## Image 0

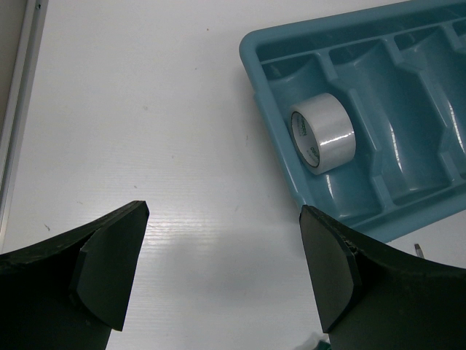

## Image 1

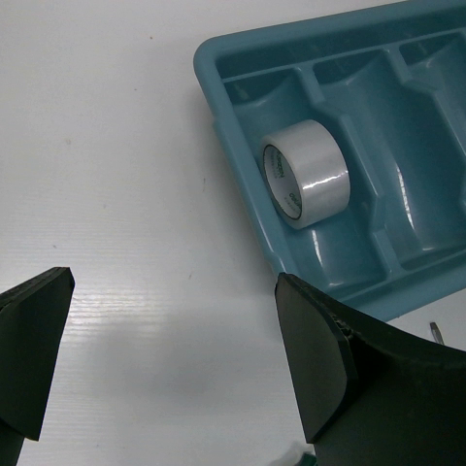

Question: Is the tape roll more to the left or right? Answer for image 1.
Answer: right

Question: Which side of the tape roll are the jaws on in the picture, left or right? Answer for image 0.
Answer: left

